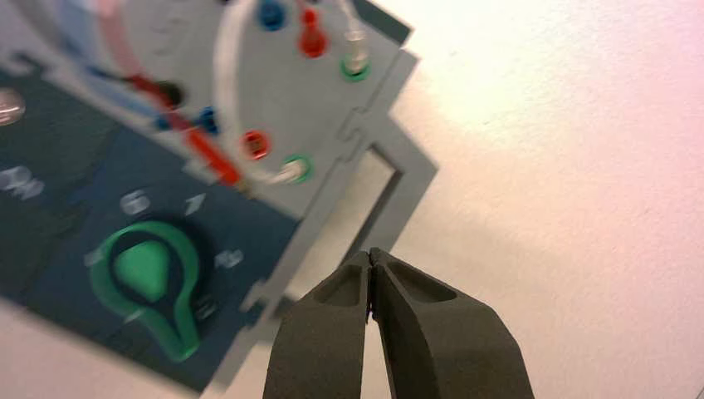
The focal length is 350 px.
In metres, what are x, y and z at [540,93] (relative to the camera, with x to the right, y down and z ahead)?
(0.136, -0.076, 0.245)

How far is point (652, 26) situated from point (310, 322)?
1.045ft

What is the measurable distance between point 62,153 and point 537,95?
0.286 meters

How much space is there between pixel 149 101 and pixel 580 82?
274 mm

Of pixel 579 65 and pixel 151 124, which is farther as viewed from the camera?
pixel 579 65

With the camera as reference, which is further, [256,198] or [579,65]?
[579,65]

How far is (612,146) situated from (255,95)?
0.817 feet

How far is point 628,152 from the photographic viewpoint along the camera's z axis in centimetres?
25.3

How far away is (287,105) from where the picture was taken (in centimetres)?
17.4

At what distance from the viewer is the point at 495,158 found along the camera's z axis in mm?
245

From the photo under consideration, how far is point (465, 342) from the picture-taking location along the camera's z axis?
0.235 feet

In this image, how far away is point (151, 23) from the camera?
167mm

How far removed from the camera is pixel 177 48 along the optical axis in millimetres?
168

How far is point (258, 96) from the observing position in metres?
0.172

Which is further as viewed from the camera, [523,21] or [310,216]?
[523,21]

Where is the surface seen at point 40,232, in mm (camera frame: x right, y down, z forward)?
(-149, 15, 170)

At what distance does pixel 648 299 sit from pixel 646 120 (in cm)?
13.2

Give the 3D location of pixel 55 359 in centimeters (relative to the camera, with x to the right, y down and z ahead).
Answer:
(-17.6, 9.5, 21.1)

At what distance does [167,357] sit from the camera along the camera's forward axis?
0.180 metres

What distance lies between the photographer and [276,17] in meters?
0.169

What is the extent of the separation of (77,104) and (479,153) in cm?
23.4
